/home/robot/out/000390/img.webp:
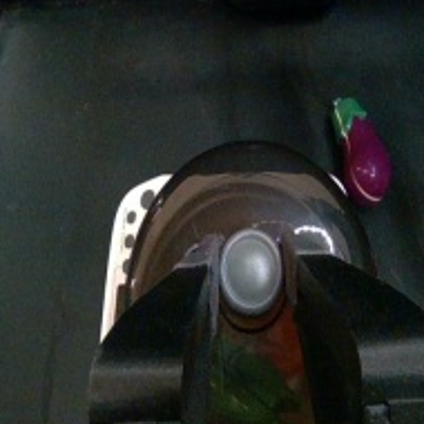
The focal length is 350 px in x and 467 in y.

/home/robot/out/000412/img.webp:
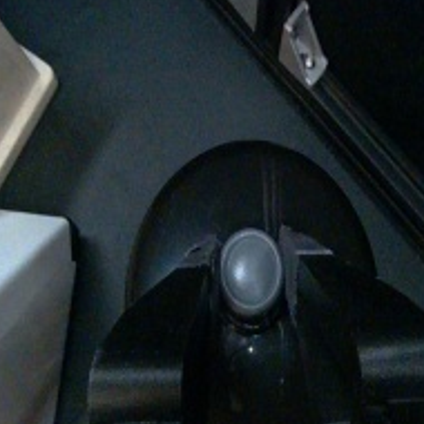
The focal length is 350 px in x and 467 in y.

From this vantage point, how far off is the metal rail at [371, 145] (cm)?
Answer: 21.2 centimeters
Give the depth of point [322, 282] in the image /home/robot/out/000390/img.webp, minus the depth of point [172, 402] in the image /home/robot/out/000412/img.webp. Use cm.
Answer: 2.5 centimeters
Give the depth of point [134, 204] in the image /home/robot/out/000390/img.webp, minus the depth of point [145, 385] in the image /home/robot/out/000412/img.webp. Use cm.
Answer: 22.1 centimeters
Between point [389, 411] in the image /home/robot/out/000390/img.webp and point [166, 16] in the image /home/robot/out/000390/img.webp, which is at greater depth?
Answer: Point [166, 16] in the image /home/robot/out/000390/img.webp
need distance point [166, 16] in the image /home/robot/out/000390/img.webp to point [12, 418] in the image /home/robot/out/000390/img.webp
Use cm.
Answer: 31.1 centimeters
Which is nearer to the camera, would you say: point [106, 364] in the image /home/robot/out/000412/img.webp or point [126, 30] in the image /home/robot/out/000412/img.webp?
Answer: Point [106, 364] in the image /home/robot/out/000412/img.webp
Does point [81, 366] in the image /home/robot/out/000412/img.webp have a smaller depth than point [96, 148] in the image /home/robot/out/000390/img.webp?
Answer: Yes
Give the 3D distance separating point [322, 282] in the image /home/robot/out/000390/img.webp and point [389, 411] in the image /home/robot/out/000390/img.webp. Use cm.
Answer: 3.2 centimeters
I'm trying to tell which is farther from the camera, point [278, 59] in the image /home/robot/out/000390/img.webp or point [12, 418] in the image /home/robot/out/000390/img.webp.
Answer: Point [278, 59] in the image /home/robot/out/000390/img.webp
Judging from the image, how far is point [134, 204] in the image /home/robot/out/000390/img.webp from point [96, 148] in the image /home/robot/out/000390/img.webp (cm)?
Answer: 6.8 centimeters
